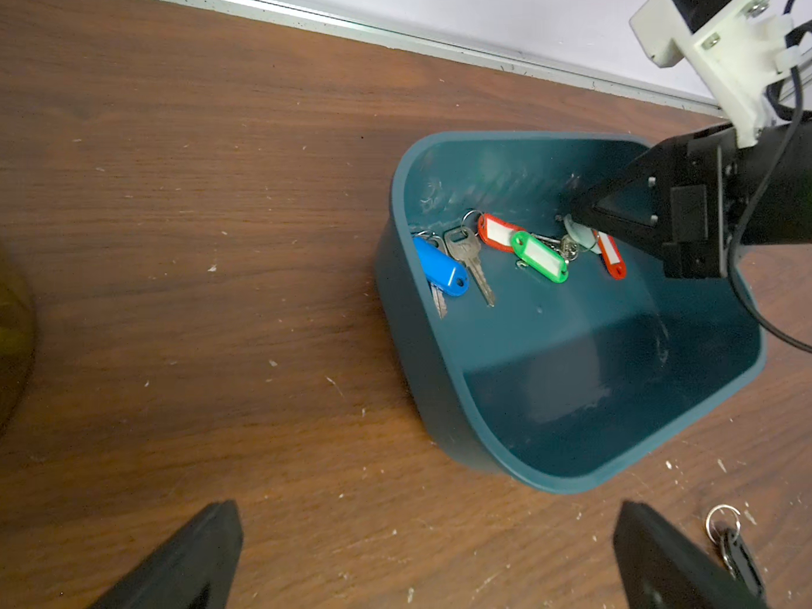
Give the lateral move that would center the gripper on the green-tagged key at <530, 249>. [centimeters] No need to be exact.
8 right
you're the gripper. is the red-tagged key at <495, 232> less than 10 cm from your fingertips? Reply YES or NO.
NO.
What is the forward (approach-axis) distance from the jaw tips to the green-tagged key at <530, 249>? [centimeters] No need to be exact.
20
